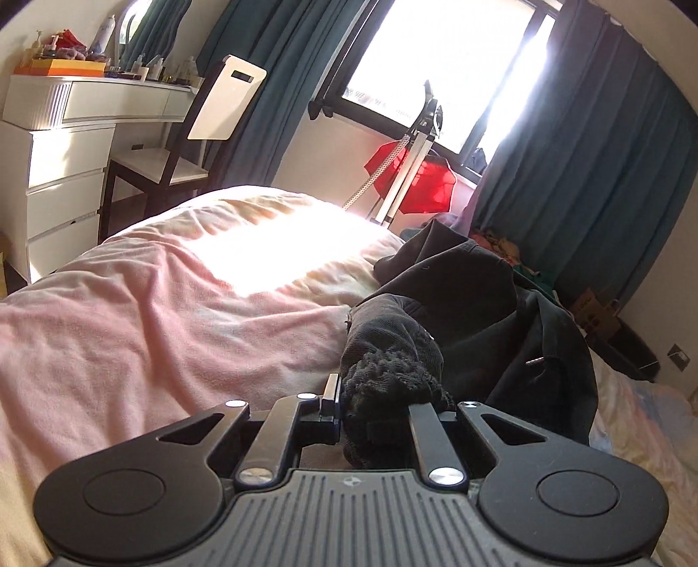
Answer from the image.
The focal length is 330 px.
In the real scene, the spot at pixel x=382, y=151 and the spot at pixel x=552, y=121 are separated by 1.03 meters, point to point.
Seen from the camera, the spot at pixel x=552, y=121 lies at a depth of 1.37 meters.
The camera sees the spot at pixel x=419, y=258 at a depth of 0.49 meters.
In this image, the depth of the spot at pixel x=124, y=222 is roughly 1.43 meters.
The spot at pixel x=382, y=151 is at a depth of 1.42 meters.
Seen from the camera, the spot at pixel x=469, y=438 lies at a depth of 0.08 meters.
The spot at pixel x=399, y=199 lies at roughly 1.43 meters from the camera.
